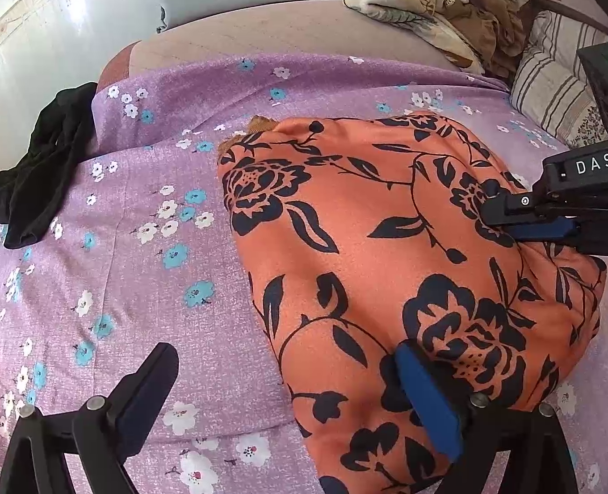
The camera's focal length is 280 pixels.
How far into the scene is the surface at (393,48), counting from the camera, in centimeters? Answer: Estimated at 36.8 centimeters.
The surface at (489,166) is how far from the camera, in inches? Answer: Roughly 7.1 inches from the viewpoint.
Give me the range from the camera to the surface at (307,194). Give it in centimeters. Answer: Maybe 14.8 centimeters.
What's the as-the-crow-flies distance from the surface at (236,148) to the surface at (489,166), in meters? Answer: I'd say 0.206 meters.
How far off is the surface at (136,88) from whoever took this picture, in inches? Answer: About 12.3 inches.
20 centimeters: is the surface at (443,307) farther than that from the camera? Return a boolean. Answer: false
